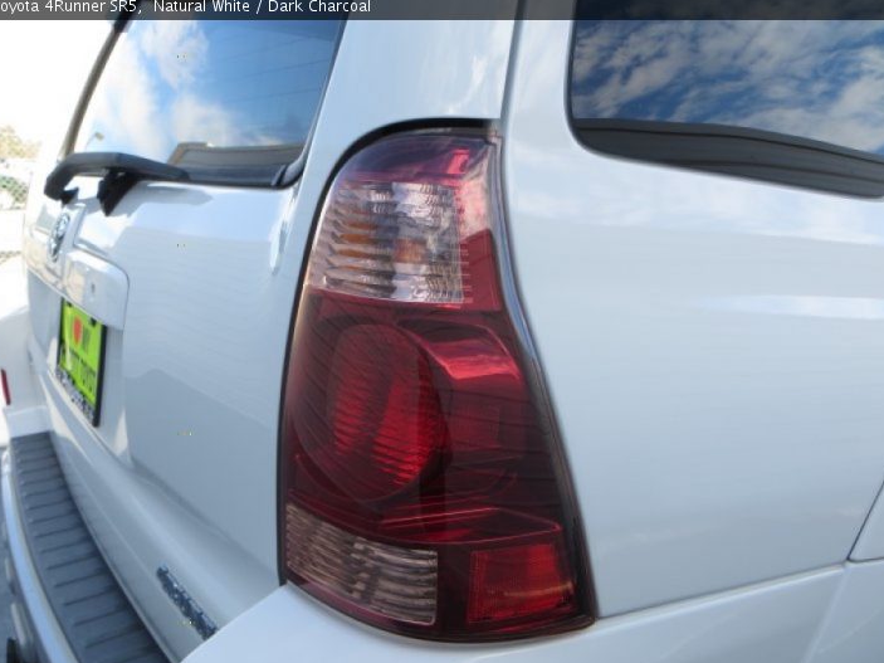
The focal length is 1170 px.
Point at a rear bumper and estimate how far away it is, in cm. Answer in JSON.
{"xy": [72, 603], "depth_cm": 168.5}
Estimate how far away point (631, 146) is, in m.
1.167
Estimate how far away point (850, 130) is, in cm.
130.2
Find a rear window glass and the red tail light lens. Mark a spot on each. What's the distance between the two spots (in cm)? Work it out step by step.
Rear window glass: at (211, 93), depth ≈ 152.8 cm
Red tail light lens: at (424, 413), depth ≈ 113.5 cm
Offset across the image ≈ 49.1 cm
Depth offset = 152.8 - 113.5 = 39.3 cm
Straight-line distance = √(offset across the image² + depth offset²) = √(49.1² + 39.3²) = 62.9 cm
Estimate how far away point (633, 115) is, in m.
1.176
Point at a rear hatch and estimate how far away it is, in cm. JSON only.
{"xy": [180, 307], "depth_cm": 138.3}
